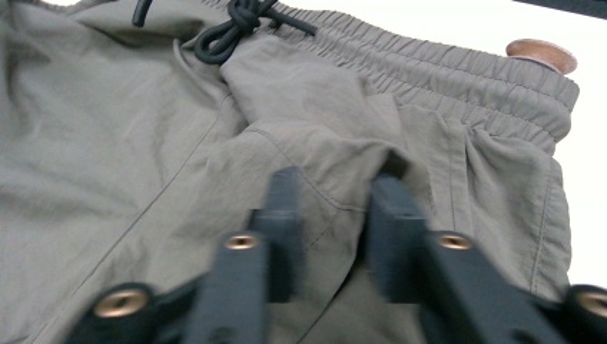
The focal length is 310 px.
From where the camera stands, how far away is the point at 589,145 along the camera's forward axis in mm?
190

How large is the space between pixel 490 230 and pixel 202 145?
0.149 meters

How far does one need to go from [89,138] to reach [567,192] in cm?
28.0

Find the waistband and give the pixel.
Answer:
[443, 70]

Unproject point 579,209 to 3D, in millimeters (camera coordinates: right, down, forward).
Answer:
(147, 20, 165)

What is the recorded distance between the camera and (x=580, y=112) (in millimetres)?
207

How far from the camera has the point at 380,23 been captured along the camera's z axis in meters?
0.277

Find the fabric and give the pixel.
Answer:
(344,154)

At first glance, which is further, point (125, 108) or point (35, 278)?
point (125, 108)

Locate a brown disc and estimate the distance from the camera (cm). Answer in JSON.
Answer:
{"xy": [541, 55], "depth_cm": 24.4}

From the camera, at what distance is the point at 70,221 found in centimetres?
15.2

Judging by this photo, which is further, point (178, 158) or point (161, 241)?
point (178, 158)

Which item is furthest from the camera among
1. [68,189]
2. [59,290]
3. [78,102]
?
[78,102]

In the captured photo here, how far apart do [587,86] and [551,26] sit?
0.082m

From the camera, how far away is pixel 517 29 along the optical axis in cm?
26.7

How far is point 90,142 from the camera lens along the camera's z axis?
0.187m

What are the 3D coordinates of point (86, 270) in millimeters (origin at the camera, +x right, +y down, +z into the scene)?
(-89, 40, 127)

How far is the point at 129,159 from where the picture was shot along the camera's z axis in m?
0.177

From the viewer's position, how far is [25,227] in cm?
15.3

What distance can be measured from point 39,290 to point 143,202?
0.053m
